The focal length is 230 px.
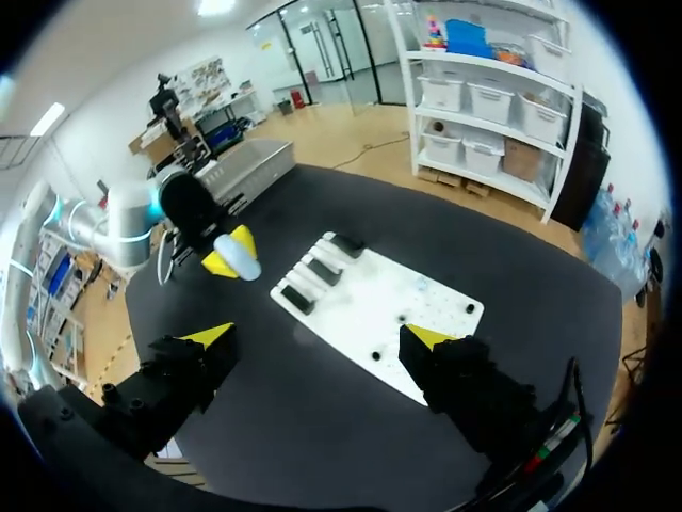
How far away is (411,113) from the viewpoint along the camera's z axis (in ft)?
4.18

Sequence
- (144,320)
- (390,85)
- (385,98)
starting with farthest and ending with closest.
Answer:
(385,98) > (390,85) > (144,320)

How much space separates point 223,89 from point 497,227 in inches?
190.76

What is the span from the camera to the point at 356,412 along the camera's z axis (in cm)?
22.4

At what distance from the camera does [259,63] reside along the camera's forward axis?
345.2 cm

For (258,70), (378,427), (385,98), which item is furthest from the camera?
(258,70)

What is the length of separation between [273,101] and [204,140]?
6.739 ft

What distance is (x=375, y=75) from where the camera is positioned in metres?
2.67

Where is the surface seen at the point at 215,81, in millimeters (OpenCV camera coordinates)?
(-2148, -3225, 3047)

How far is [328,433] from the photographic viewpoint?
21.2 centimetres

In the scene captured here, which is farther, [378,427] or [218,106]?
[218,106]

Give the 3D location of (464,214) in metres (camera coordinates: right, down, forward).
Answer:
(0.261, -0.065, 0.371)

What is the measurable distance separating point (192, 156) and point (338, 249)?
235.7 cm

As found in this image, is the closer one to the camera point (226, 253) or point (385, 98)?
point (226, 253)

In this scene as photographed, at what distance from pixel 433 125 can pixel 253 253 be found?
1499 millimetres

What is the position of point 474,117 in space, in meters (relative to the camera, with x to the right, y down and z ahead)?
(0.913, -0.813, 0.998)

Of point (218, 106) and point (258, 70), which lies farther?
point (258, 70)

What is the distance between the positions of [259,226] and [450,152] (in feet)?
4.79

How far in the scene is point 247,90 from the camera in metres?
3.56

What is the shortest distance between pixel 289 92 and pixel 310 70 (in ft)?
2.57

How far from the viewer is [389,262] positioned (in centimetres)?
34.4

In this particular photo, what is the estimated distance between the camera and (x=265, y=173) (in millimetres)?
566

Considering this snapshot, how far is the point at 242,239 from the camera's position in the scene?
237 mm
